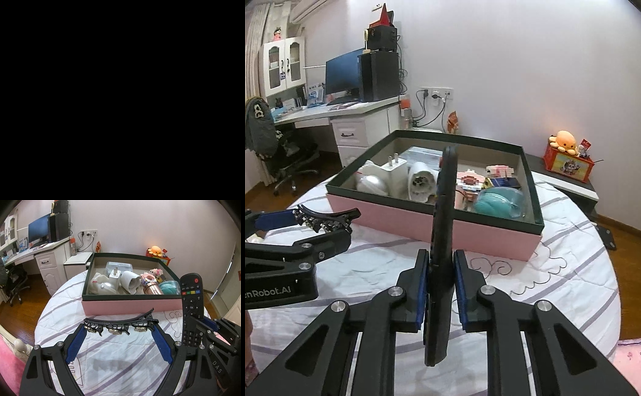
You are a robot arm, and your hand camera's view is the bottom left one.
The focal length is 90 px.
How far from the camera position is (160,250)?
102.1 centimetres

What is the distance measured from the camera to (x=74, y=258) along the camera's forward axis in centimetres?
103.1

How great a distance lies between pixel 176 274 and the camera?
4.898 feet

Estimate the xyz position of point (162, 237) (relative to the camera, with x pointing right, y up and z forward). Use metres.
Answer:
(0.655, 0.914, 1.036)

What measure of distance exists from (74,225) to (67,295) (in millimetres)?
1306

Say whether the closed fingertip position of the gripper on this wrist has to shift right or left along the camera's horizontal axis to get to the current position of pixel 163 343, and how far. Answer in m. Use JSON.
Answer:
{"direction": "right", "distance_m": 0.044}

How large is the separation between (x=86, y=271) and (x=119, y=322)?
281mm

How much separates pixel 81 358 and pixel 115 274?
0.650 feet

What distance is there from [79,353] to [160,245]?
1.531 meters

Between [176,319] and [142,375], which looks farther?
[176,319]

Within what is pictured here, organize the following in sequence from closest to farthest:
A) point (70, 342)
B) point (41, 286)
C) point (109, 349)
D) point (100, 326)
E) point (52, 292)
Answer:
point (70, 342)
point (100, 326)
point (109, 349)
point (52, 292)
point (41, 286)

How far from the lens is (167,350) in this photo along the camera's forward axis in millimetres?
65

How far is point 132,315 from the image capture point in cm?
20.5

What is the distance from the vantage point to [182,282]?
0.125m

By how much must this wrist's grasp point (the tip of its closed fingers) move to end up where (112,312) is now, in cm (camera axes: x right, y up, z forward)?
(-1.3, 0.7, 6.5)

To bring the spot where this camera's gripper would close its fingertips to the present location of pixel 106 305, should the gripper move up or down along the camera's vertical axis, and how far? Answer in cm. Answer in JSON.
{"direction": "up", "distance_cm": 2.2}

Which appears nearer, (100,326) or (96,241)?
(100,326)

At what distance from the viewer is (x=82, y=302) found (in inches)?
6.56

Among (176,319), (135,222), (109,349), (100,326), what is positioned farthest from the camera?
(135,222)

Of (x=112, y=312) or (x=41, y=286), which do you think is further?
(x=41, y=286)

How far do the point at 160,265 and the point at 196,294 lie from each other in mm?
289

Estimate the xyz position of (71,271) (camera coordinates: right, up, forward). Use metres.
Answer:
(-0.584, 0.348, 1.030)

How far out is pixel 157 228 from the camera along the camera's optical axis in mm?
943

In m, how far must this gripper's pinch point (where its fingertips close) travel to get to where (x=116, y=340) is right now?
0.054

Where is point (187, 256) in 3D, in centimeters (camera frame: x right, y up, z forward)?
(126.0, 77.2, 119.8)

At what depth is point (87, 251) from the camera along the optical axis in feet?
3.920

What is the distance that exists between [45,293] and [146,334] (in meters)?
1.560
